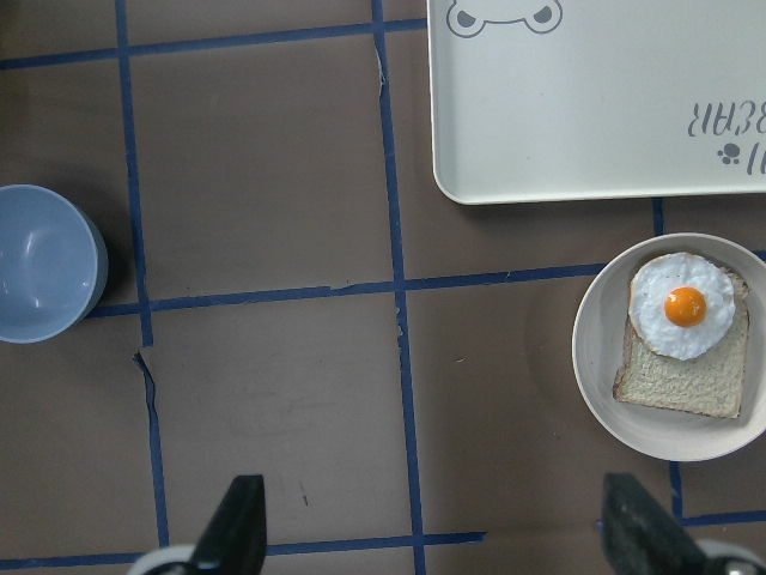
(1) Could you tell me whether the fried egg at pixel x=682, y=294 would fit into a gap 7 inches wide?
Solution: Yes.
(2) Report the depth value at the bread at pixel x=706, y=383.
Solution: 19.2 inches.
